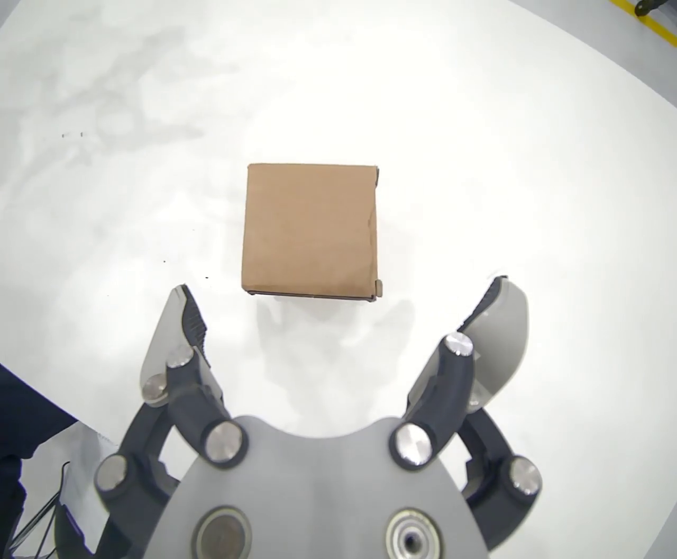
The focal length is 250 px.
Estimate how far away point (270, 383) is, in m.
0.230
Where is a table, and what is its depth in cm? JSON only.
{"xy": [476, 159], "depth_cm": 24.1}
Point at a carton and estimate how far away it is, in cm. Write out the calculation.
Pixel: (310, 231)
Opposite edges: (311, 297), (315, 164)
Span in the image = sqrt((315 - 311)**2 + (297 - 164)**2) = 133 px
True span ~ 8.2 cm
Depth = focal length * true span / span in the image = 250 * 8.2 / 133 = 15.4 cm
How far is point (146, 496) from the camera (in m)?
0.057
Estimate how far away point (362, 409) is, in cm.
22.8
